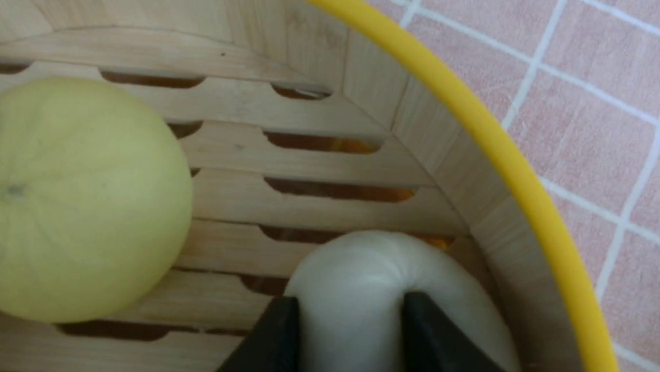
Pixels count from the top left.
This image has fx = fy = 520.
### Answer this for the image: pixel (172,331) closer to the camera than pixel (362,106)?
yes

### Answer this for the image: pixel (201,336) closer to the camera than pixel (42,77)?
yes

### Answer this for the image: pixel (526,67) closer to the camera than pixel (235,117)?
no

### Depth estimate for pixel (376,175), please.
about 0.14 m

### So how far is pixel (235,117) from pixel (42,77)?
about 0.06 m

